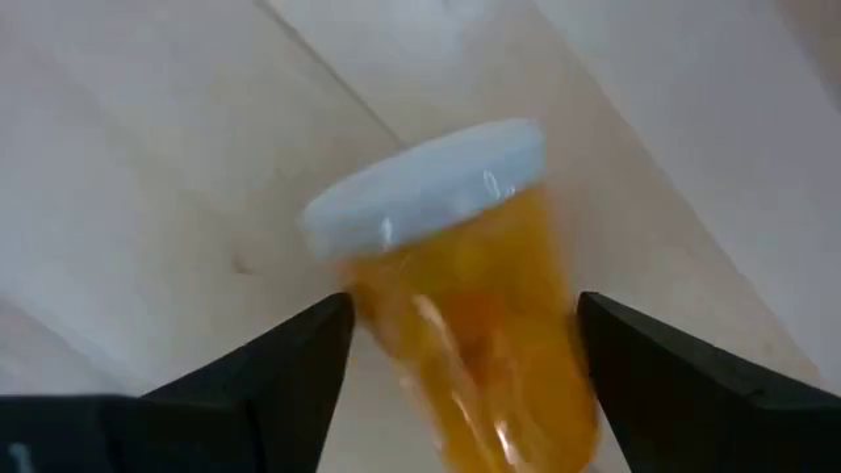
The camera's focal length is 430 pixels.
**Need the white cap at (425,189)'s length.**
~6.3 centimeters

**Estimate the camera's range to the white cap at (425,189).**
~9.3 centimeters

